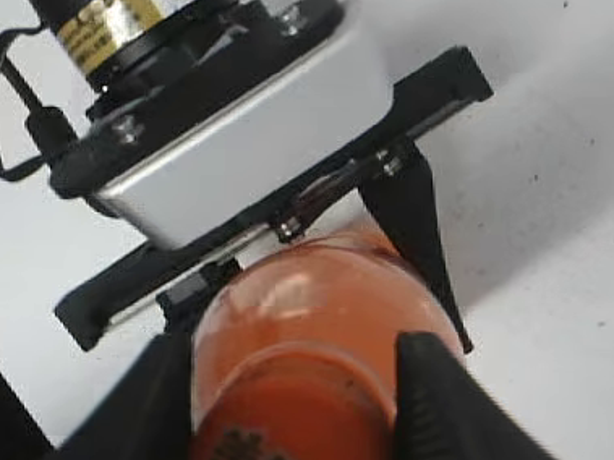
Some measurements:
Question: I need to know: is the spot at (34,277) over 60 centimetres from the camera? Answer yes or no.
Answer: No

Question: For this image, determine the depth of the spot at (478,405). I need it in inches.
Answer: Around 3.7 inches

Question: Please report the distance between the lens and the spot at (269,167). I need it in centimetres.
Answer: Around 17.8 centimetres

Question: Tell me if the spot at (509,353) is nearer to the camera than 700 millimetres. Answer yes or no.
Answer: Yes

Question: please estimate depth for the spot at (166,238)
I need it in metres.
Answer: Around 0.182 metres

